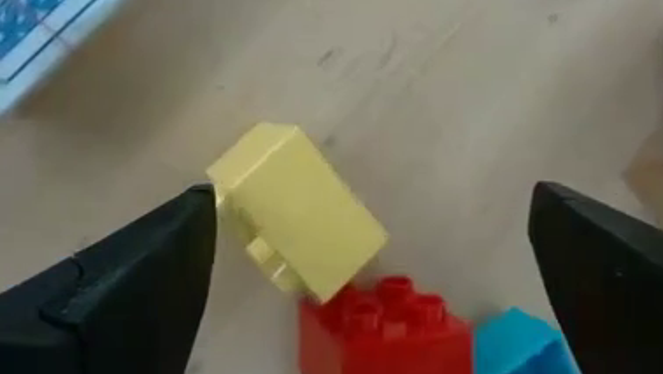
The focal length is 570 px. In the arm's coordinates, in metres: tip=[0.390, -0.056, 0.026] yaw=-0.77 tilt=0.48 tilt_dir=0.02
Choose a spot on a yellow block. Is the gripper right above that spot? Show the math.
Yellow block: pixel (313, 234)
Going straight down, the gripper lands at: (363, 199)
Offset right in the picture ~ -0.011 m
Offset up in the picture ~ -0.006 m
Picture right, in the arm's axes = (cos(yaw), sin(yaw)) = (cos(-0.77), sin(-0.77)) = (0.718, -0.696)
Picture up, in the arm's axes = (-sin(yaw), cos(yaw)) = (0.696, 0.718)
Move = offset right * picture right + offset up * picture up = -0.011 * (0.718, -0.696) + (-0.006) * (0.696, 0.718) = (-0.012, 0.003) m
Target = tip + move = (0.390, -0.056) + (-0.012, 0.003) = (0.378, -0.053) m
Distance to move = sqrt((-0.012)**2 + 0.003**2) = 0.012 m
Lined up (within 0.02 m)? 0.012 < 0.02, so yes
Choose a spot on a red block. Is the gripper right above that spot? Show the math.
Red block: pixel (386, 364)
Going straight down, the gripper lands at: (363, 199)
Offset right in the picture ~ 0.007 m
Offset up in the picture ~ -0.035 m
Picture right, in the arm's axes = (cos(yaw), sin(yaw)) = (cos(-0.77), sin(-0.77)) = (0.718, -0.696)
Picture up, in the arm's axes = (-sin(yaw), cos(yaw)) = (0.696, 0.718)
Move = offset right * picture right + offset up * picture up = 0.007 * (0.718, -0.696) + (-0.035) * (0.696, 0.718) = (-0.019, -0.030) m
Target = tip + move = (0.390, -0.056) + (-0.019, -0.030) = (0.371, -0.086) m
Distance to move = sqrt((-0.019)**2 + (-0.030)**2) = 0.036 m
Lined up (within 0.02 m)? 0.036 >= 0.02, so no
